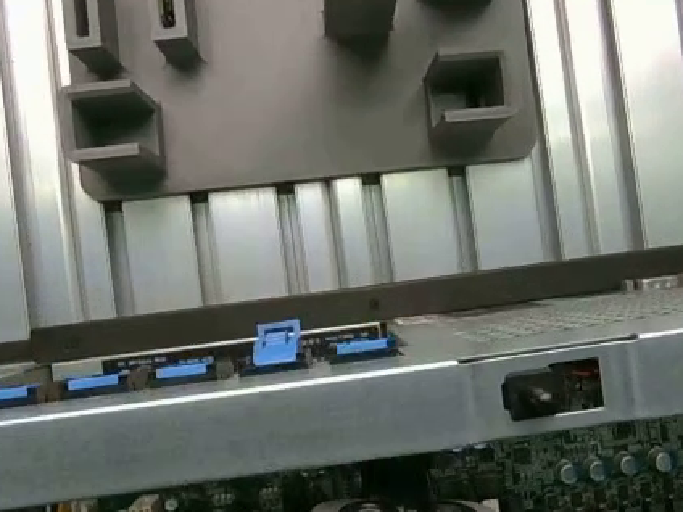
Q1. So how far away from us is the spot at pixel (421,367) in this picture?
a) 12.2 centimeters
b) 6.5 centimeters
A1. a

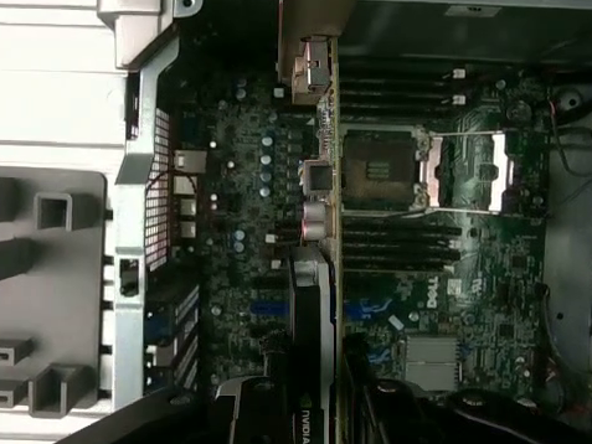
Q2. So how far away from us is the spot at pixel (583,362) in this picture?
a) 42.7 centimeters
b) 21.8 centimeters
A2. a

